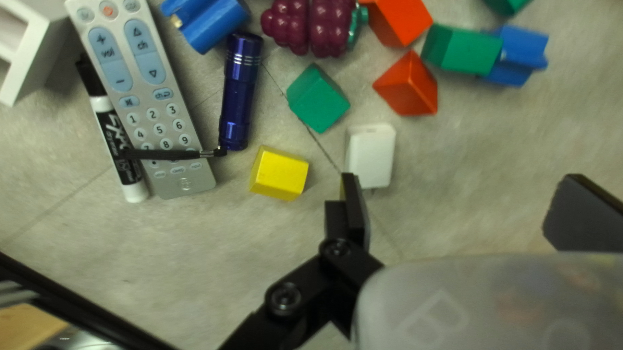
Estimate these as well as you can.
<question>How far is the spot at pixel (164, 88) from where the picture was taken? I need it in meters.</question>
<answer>Around 0.243 meters.</answer>
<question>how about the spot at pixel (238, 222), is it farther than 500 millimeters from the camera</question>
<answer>Nope</answer>
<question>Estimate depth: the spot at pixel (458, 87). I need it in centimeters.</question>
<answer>I'd estimate 29.9 centimeters.</answer>
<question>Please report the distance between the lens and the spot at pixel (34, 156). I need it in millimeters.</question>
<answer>About 280 millimeters from the camera.</answer>
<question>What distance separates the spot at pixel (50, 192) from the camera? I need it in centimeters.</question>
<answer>It's about 29.9 centimeters away.</answer>
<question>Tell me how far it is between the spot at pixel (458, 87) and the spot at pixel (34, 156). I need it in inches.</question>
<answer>approx 14.0 inches</answer>
